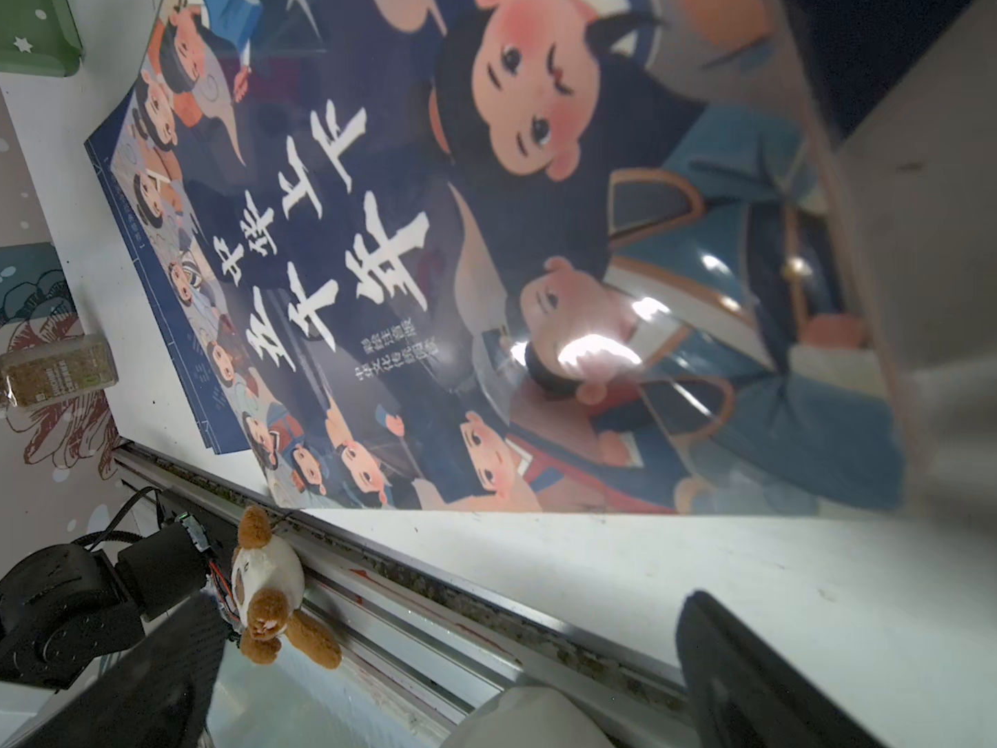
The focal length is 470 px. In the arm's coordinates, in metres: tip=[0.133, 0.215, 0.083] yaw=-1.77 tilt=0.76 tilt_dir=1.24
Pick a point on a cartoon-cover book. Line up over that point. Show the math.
Cartoon-cover book: at (456, 172)
Going straight down, the gripper lands at: (540, 523)
Error right in the image ≈ -0.022 m
Error up in the image ≈ 0.077 m
Image right, in the arm's axes = (cos(yaw), sin(yaw)) = (cos(-1.77), sin(-1.77)) = (-0.198, -0.980)
Image up, in the arm's axes = (-sin(yaw), cos(yaw)) = (0.980, -0.198)
Move = error right × image right + error up × image up = -0.022 × (-0.198, -0.980) + 0.077 × (0.980, -0.198) = (0.080, 0.006) m
Goal = tip + move = (0.133, 0.215) + (0.080, 0.006) = (0.213, 0.221) m
Length of the move = √(0.080² + 0.006²) = 0.080 m
Lined up before moving (within 0.02 m)? 0.080 ≥ 0.02, so no
